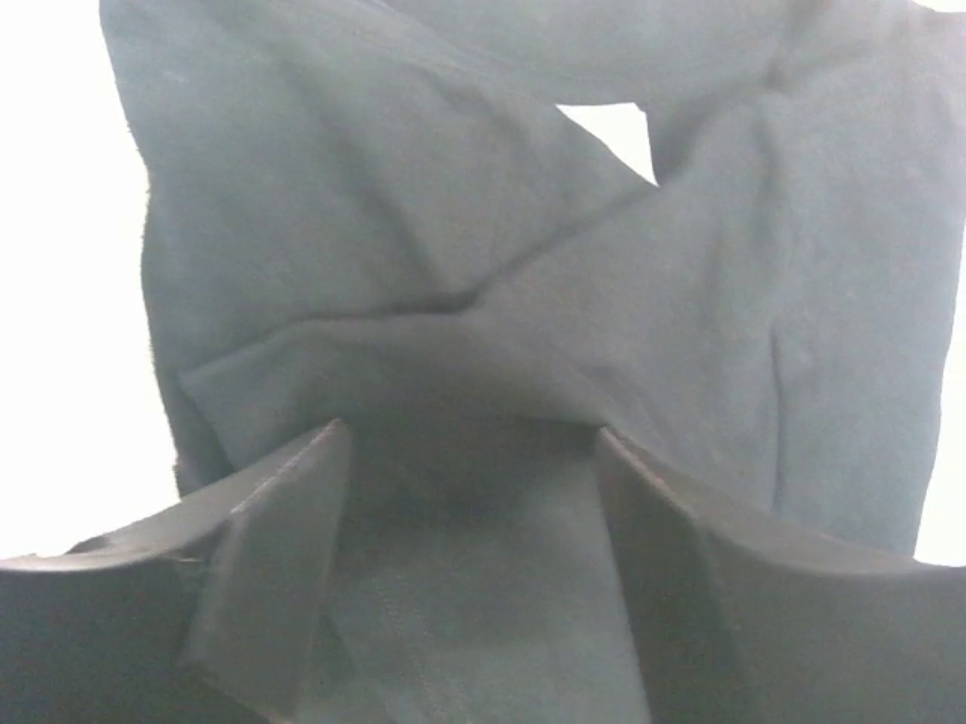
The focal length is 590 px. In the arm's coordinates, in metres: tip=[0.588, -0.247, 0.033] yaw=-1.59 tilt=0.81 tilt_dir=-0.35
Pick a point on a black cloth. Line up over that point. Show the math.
Black cloth: pixel (394, 248)
Going straight down, the gripper lands at: (465, 439)
Offset right in the picture ≈ -0.018 m
Offset up in the picture ≈ 0.047 m
Picture right, in the arm's axes = (cos(yaw), sin(yaw)) = (cos(-1.59), sin(-1.59)) = (-0.019, -1.000)
Picture up, in the arm's axes = (-sin(yaw), cos(yaw)) = (1.000, -0.019)
Move = offset right × picture right + offset up × picture up = -0.018 × (-0.019, -1.000) + 0.047 × (1.000, -0.019) = (0.047, 0.017) m
Target = tip + move = (0.588, -0.247) + (0.047, 0.017) = (0.635, -0.230) m
Length of the move = √(0.047² + 0.017²) = 0.050 m
Already lined up (within 0.02 m)? 0.050 ≥ 0.02, so no
